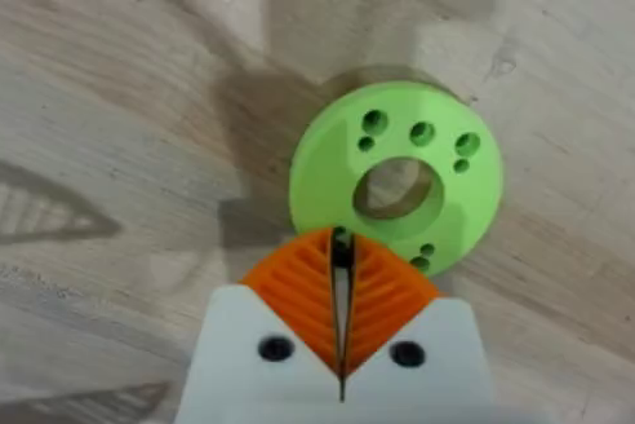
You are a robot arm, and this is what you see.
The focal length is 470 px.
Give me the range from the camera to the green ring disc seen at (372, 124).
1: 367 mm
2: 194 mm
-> 2
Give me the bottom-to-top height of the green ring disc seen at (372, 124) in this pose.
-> 18 mm.
